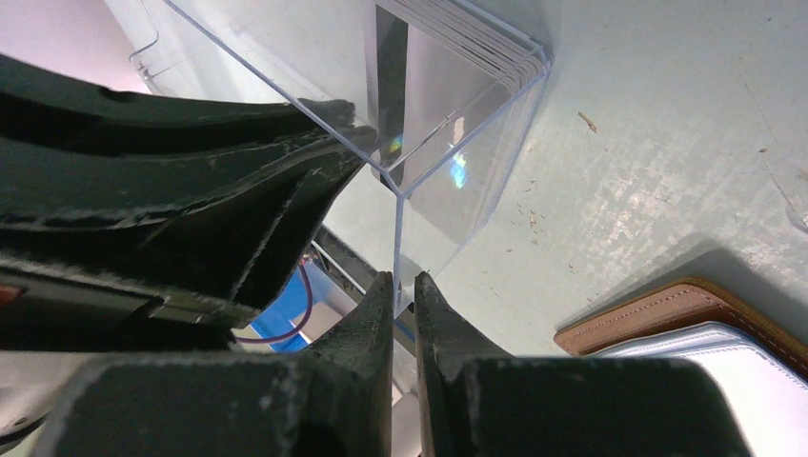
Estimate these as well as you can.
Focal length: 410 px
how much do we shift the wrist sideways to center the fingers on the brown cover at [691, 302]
Right 8.7 cm.
